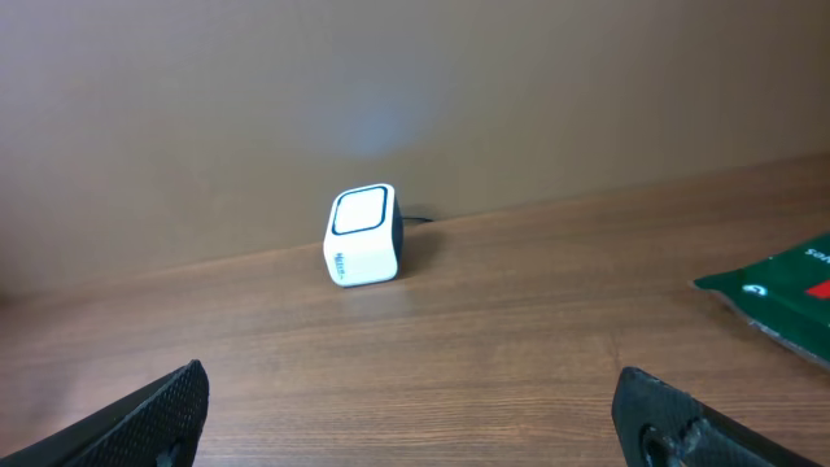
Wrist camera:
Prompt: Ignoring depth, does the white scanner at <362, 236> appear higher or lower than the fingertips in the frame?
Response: higher

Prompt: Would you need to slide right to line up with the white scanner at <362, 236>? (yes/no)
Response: no

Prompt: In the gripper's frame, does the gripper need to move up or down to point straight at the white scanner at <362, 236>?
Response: down

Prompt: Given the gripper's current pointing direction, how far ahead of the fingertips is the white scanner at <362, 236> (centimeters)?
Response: 38.7 cm

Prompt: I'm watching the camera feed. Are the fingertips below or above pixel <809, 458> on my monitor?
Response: above

